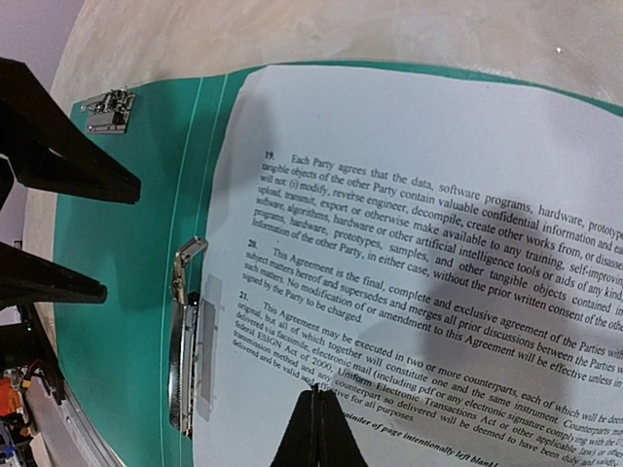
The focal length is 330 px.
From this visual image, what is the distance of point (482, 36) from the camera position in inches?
3.54

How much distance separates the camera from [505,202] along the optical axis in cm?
8.7

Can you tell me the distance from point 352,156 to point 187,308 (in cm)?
9.9

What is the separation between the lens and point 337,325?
113 mm

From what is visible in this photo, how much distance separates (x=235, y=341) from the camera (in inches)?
5.38

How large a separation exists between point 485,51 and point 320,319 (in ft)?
0.363

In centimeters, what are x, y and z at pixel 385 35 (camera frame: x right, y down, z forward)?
(2.7, -7.4, 10.8)

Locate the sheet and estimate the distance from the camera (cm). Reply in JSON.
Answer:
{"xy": [419, 243], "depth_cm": 10.0}

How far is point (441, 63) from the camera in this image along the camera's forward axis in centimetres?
9.8

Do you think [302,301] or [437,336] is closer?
[437,336]

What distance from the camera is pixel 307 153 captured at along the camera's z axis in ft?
0.395

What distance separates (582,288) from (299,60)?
0.438 feet

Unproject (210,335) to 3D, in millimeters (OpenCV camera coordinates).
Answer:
(-47, 48, 144)

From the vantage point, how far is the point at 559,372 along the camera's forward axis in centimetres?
7.6

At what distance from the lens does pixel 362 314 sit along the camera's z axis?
10.8 cm

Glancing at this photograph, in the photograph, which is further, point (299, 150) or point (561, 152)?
point (299, 150)

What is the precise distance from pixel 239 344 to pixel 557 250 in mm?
125

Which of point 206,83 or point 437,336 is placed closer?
point 437,336
